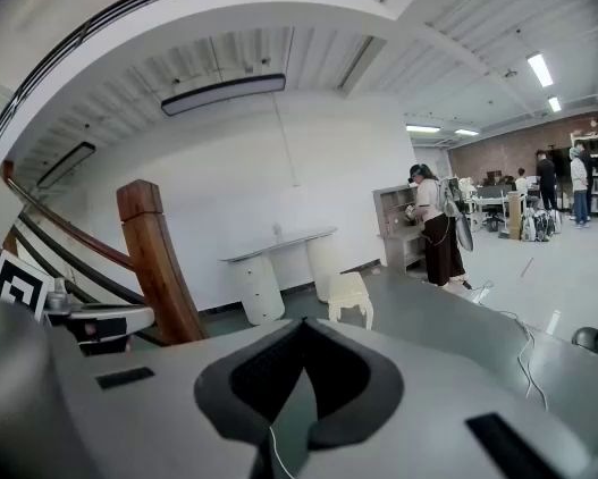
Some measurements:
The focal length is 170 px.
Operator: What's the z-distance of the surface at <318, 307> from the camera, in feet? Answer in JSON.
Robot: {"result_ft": 5.5}
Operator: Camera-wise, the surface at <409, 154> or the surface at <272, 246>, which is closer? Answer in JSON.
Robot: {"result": "surface at <272, 246>"}
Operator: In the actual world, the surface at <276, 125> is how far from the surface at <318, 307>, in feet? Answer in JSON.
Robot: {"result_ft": 6.8}
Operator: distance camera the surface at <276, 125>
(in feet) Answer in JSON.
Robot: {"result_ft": 5.9}
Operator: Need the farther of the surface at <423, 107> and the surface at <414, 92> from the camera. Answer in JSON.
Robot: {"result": "surface at <423, 107>"}
